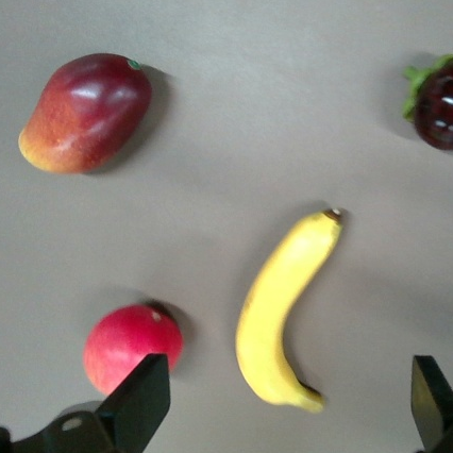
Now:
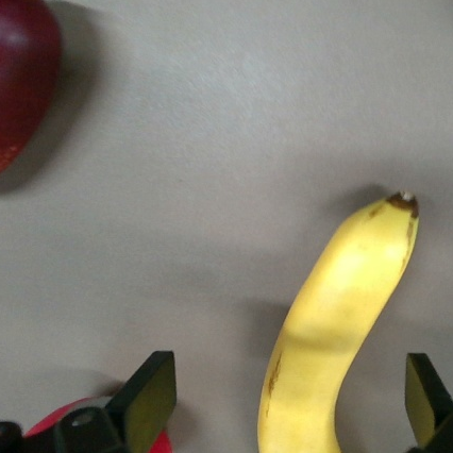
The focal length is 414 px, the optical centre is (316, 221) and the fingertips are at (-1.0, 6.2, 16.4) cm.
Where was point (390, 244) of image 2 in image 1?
[323, 237]
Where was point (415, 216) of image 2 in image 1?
[338, 223]
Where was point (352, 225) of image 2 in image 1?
[303, 224]
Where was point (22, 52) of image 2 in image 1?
[131, 104]
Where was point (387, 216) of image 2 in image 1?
[323, 221]
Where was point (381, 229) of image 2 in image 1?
[319, 228]
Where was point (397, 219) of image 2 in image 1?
[327, 224]
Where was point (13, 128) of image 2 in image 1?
[117, 142]
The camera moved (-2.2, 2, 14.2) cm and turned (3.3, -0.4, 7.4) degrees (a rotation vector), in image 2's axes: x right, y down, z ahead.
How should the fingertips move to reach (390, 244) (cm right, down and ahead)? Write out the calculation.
Match in image 1: (323, 237)
Lens distortion: small
Corrected for the turn = (323, 237) rotated by (-3.3, 0.4, -7.4) degrees = (329, 260)
Parallax in x = 329 - 390 = -61 px
Pixels from centre = 329 - 316 = 13 px
Depth = (focal length · move right - pixels from centre · move ahead) / parallax = (414 · (-2.2) - 13 · 14.2) / (-61) = (-910.8 - 184.6) / (-61) = -1095.4 / (-61) = 18.0 cm
Right of the camera = (x - centre x) · depth / focal length = (390 - 316) · 18.0 / 414 = 3.2 cm
Down from the camera = (y - centre y) · depth / focal length = (244 - 221) · 18.0 / 414 = 1.0 cm
From the fingertips = (right, down, depth) - fingertips = (3.2, 1.0, 18.0) - (-1.0, 6.2, 16.4) = (4.2, -5.2, 1.6) cm
Would the fingertips close on that exact spot? no
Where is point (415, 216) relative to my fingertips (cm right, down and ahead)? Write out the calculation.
Match in image 1: (338, 223)
Lens distortion: small
Corrected for the turn = (338, 223) rotated by (-3.3, 0.4, -7.4) degrees = (343, 244)
Parallax in x = 343 - 415 = -72 px
Pixels from centre = 343 - 316 = 27 px
Depth = (focal length · move right - pixels from centre · move ahead) / parallax = (414 · (-2.2) - 27 · 14.2) / (-72) = (-910.8 - 383.4) / (-72) = -1294.2 / (-72) = 18.0 cm
Right of the camera = (x - centre x) · depth / focal length = (415 - 316) · 18.0 / 414 = 4.3 cm
Down from the camera = (y - centre y) · depth / focal length = (216 - 221) · 18.0 / 414 = -0.2 cm
From the fingertips = (right, down, depth) - fingertips = (4.3, -0.2, 18.0) - (-1.0, 6.2, 16.4) = (5.3, -6.4, 1.6) cm
Would the fingertips close on that exact spot? no
